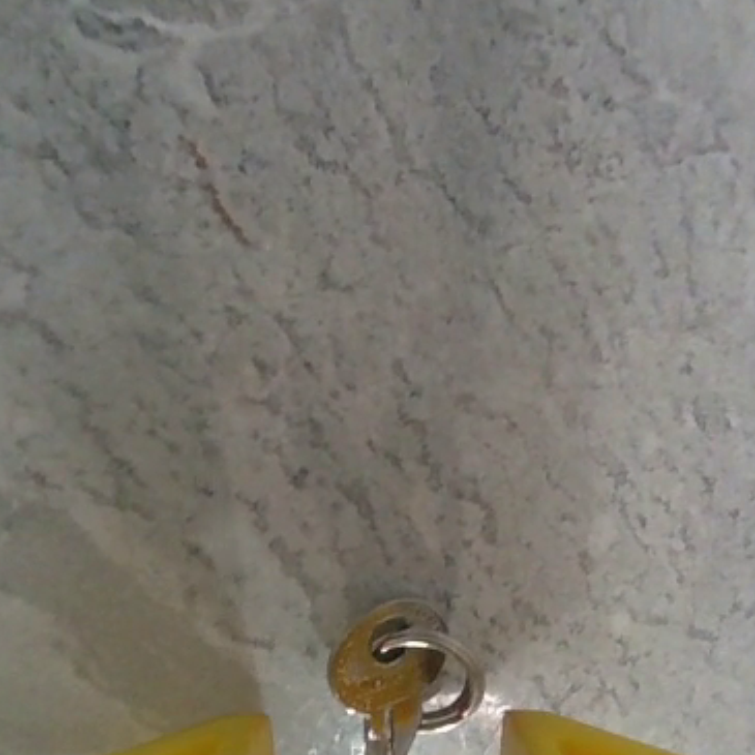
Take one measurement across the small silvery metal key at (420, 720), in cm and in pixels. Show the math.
Physical size ≈ 1.5 cm
Edge pixels: (364, 739), (478, 701)
Size in pixels = √((478 − 364)² + (739 − 701)²) = 120 px
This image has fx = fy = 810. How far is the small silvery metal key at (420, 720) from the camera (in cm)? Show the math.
Depth = focal length × physical size / size in pixels = 810 × 1.5 / 120 = 10.1 cm
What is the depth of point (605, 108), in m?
0.082
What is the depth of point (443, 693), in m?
0.101
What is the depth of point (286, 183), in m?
0.079
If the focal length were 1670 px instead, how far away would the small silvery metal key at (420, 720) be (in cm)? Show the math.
Depth = focal length × physical size / size in pixels = 1670 × 1.5 / 120 = 20.9 cm
